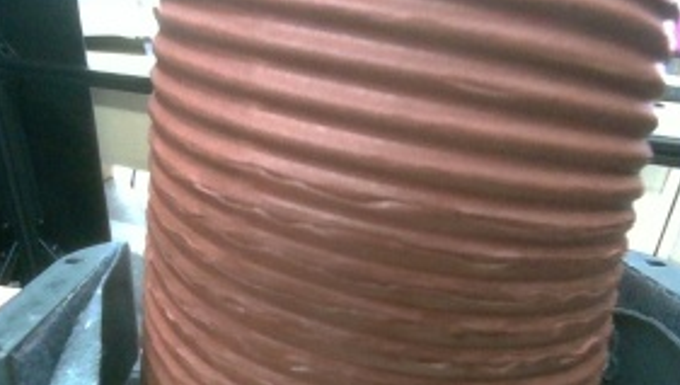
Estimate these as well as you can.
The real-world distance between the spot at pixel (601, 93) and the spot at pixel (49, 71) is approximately one hundred thirty-eight centimetres.
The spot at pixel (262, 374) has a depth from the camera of six centimetres.
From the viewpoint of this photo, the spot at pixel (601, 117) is six centimetres away.
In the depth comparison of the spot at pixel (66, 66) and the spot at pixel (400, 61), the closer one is the spot at pixel (400, 61).
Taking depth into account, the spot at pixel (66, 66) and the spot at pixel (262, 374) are one hundred thirty-five centimetres apart.
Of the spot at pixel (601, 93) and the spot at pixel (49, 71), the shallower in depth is the spot at pixel (601, 93).
